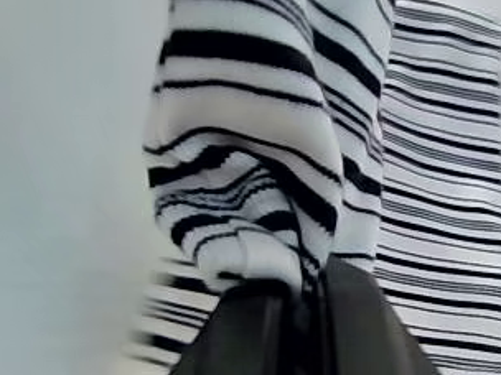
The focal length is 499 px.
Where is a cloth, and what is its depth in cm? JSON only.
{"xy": [275, 111], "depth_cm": 9.5}
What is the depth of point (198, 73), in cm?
9.5
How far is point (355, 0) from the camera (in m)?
0.116
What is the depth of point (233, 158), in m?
0.095
